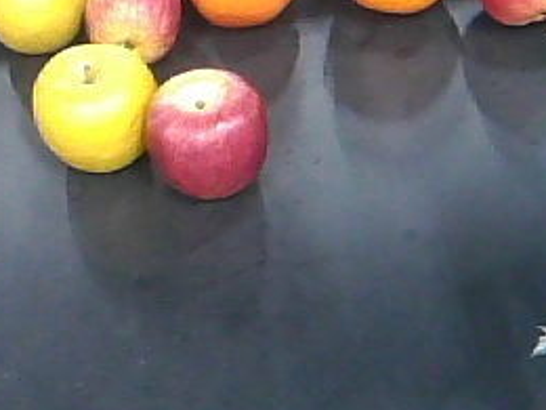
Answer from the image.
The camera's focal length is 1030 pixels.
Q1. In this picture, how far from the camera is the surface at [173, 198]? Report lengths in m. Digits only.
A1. 0.656

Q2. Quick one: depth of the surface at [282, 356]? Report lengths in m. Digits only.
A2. 0.569

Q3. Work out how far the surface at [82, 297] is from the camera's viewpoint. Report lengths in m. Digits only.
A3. 0.605

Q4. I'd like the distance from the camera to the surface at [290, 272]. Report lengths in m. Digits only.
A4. 0.609

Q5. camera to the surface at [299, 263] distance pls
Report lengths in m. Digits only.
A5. 0.614

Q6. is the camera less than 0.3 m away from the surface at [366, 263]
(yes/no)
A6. no

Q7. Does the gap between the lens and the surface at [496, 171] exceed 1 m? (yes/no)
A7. no

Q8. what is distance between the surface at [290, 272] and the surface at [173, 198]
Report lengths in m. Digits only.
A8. 0.097

